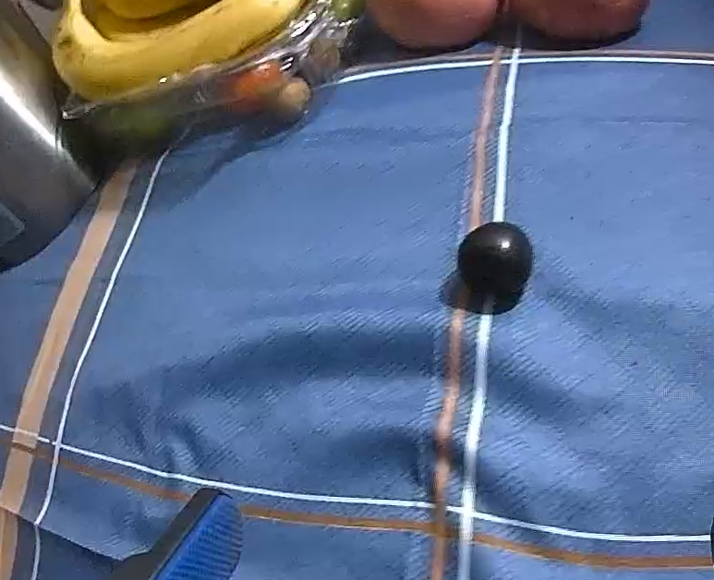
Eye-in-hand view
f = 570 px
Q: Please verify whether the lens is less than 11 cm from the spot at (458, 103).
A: no
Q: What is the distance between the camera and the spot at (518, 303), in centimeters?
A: 20.1 cm
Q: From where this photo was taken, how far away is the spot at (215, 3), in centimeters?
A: 29.8 cm
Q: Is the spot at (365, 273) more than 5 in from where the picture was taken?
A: yes
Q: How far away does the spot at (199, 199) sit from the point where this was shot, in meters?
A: 0.296 m
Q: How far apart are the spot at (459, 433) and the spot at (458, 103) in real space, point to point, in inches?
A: 6.4 in
